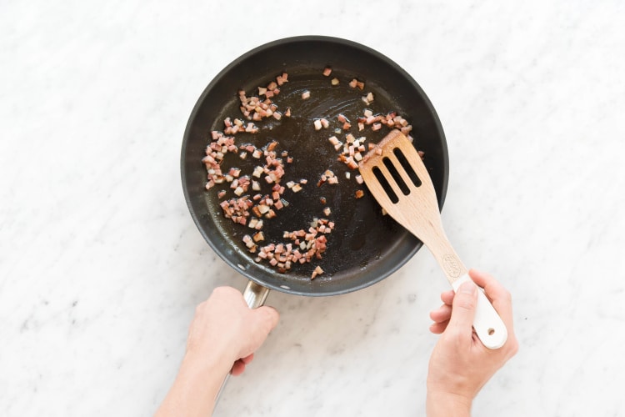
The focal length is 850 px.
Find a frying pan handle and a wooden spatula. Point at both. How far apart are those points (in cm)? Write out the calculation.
Frying pan handle: pixel (253, 301), depth ≈ 91.2 cm
Wooden spatula: pixel (422, 218), depth ≈ 90.7 cm
Offset in the image plane ≈ 20.1 cm
Depth offset = 91.2 - 90.7 = 0.5 cm
Straight-line distance = sqrt(offset in the image plane^2 + depth offset^2) = sqrt(20.1^2 + 0.5^2) = 20.1 cm
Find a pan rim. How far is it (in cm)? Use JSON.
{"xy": [335, 42], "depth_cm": 93.0}
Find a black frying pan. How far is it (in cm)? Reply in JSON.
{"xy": [311, 156], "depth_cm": 94.7}
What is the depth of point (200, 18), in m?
0.97
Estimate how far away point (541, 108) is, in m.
0.98
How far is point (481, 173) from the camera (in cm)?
97.0
